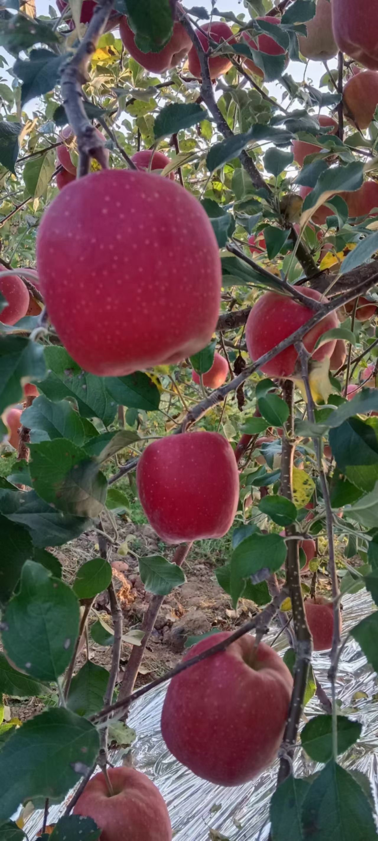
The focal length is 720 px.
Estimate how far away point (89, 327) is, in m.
0.298
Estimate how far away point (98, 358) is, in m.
0.303
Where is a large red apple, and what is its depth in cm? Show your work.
Pixel: (128, 272)
Endpoints: (102, 171), (152, 366)
Apparent span = sqrt((152 - 102)**2 + (366 - 171)**2) = 201 px
Physical span ~ 8.3 cm
Distance = focal length * physical span / apparent span = 720 * 8.3 / 201 = 29.7 cm
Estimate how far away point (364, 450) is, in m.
0.375
